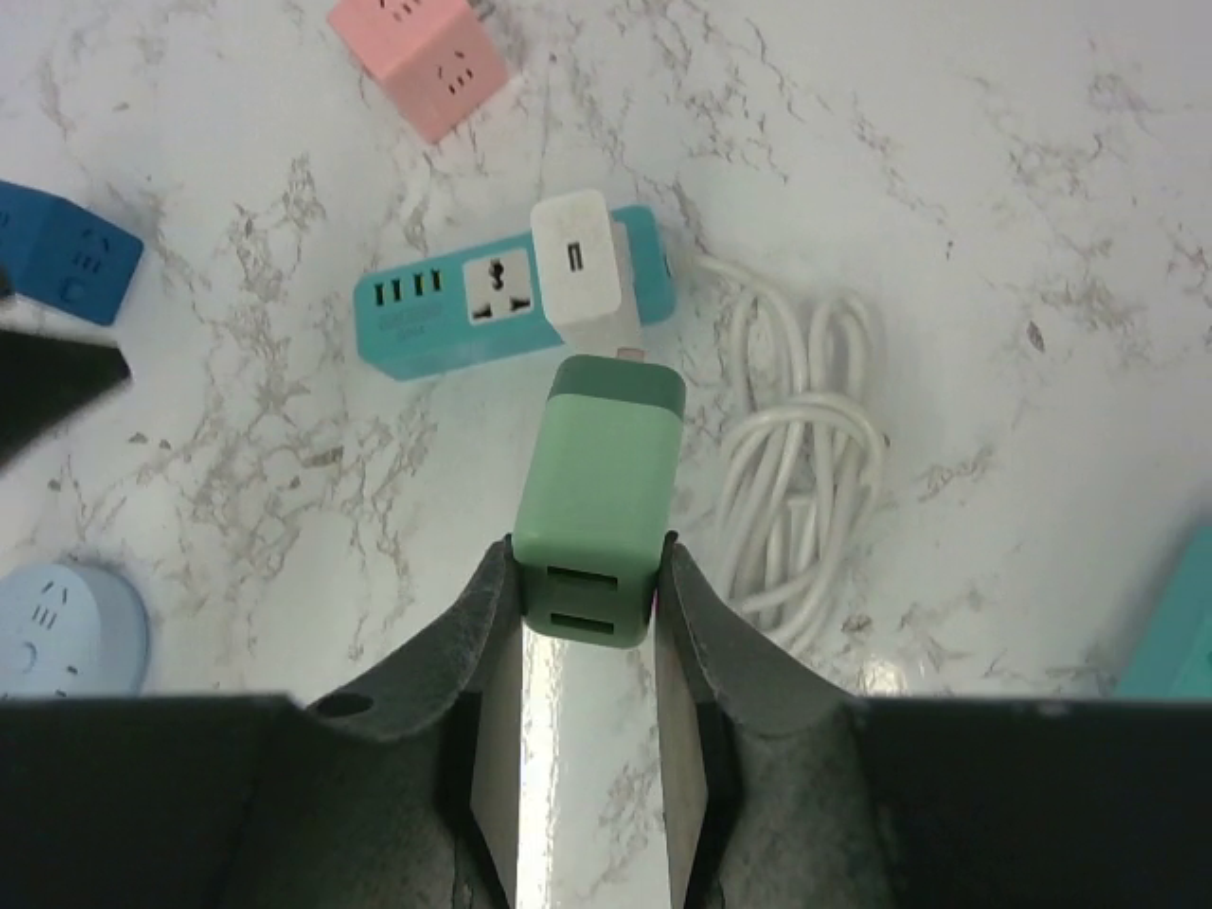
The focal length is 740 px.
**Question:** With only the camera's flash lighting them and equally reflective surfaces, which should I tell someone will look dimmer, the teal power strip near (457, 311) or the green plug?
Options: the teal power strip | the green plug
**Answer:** the teal power strip

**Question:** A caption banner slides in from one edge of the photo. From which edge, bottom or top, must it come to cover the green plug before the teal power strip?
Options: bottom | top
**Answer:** bottom

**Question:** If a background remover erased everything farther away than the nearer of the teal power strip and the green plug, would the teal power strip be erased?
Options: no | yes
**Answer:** yes

